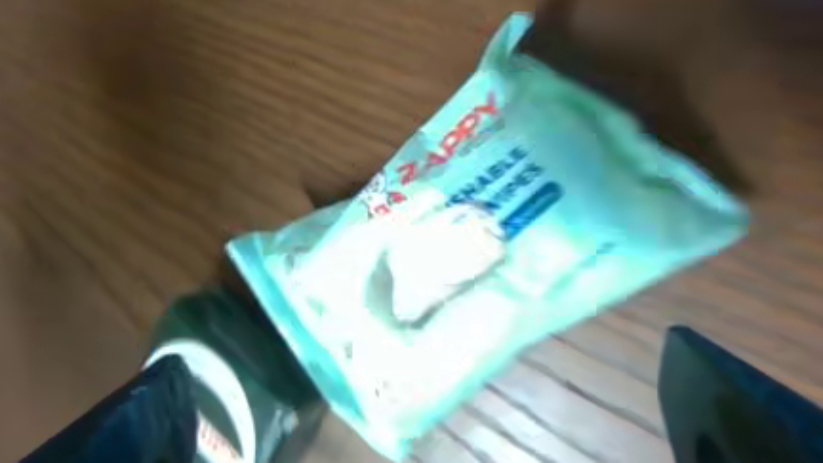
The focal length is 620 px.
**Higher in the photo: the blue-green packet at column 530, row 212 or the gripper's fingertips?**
The blue-green packet at column 530, row 212.

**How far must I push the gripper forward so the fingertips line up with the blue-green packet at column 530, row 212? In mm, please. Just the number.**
58

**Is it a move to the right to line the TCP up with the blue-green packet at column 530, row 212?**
Yep.

